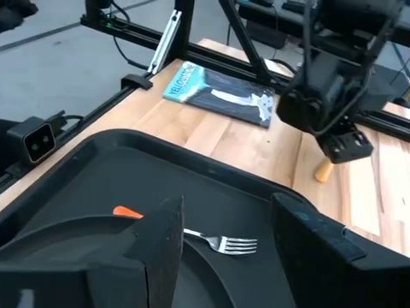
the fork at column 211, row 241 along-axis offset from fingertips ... 18 cm
